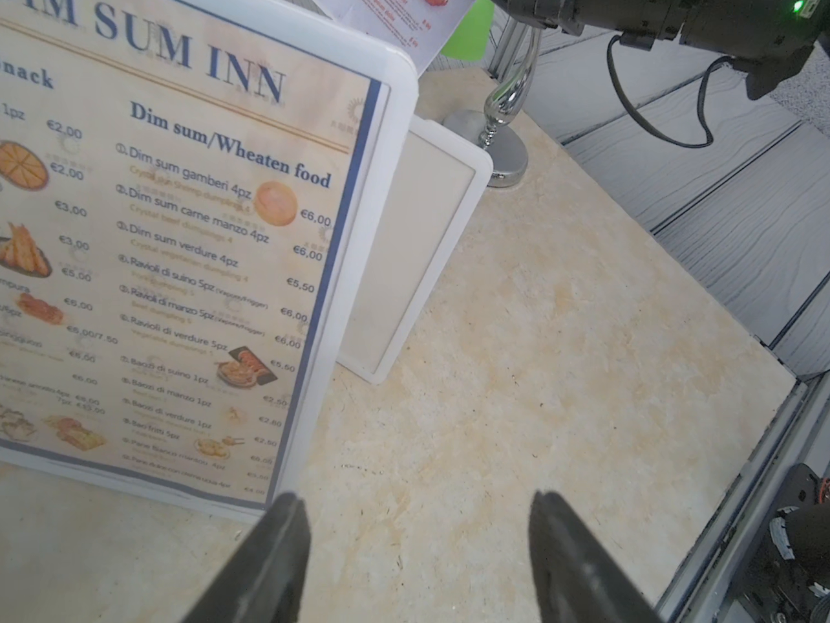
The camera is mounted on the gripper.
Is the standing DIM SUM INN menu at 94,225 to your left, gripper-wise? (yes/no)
Yes

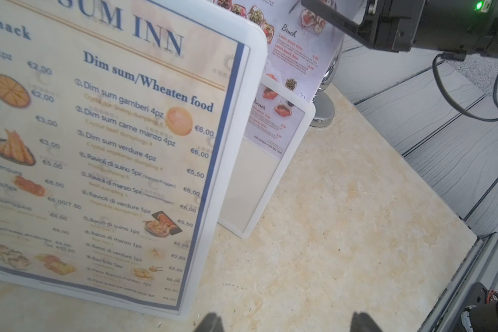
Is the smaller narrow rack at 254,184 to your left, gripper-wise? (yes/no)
Yes

